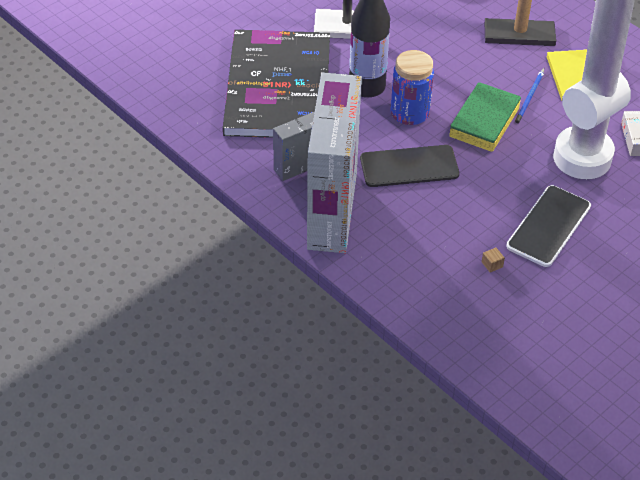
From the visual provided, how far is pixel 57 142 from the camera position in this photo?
10.030 feet

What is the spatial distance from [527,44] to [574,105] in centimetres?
31.0

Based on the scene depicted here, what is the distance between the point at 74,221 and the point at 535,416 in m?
1.459

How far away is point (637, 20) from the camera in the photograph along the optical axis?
3372 mm

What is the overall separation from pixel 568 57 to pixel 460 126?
0.264 metres

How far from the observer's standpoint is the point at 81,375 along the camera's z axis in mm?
2631

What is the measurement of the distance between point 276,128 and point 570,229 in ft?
1.491

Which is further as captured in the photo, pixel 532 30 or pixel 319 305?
pixel 319 305

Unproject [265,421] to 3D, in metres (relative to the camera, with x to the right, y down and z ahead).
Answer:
(-0.106, 0.353, 2.566)

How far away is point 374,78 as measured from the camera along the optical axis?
6.846 ft

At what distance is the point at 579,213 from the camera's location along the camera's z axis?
1947mm

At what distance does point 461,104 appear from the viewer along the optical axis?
210.8 centimetres

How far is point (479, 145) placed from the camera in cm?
204.0

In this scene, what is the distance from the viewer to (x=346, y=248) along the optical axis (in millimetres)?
1897

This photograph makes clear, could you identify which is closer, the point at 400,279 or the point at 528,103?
the point at 400,279

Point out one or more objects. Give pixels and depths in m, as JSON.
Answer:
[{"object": "block", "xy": [493, 260], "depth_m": 1.867}, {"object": "book", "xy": [273, 79], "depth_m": 2.114}]

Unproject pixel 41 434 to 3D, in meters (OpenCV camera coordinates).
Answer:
(-0.536, 0.374, 2.540)

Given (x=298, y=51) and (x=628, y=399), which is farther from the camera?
(x=298, y=51)
